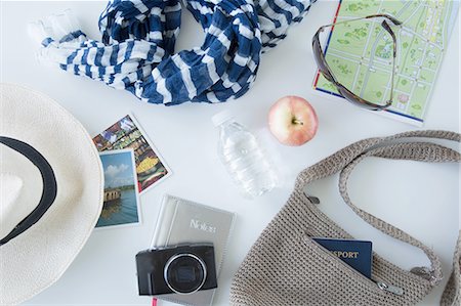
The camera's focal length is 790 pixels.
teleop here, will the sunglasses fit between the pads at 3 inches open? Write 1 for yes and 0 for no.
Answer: 0
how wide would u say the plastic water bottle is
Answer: Probably around 2.2 inches.
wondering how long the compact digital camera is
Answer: around 4.3 inches
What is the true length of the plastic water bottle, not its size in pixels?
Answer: Approximately 5.3 inches.
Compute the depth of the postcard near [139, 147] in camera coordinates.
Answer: I'd say 44.2 inches.
